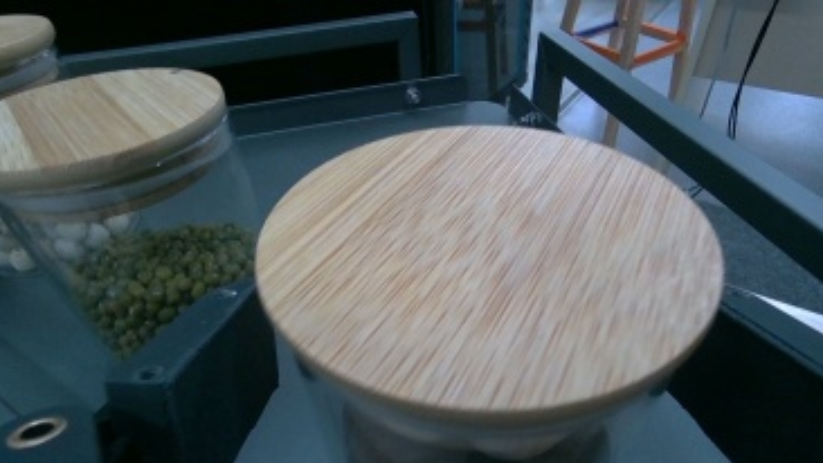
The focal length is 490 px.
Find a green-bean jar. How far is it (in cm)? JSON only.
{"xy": [100, 158], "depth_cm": 10.4}
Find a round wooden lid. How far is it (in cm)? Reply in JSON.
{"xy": [84, 129], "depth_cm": 11.4}
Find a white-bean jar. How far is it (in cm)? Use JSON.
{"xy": [3, 50], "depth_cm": 15.6}
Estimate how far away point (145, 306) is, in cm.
13.3
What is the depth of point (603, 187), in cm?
7.8
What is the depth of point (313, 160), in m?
0.265
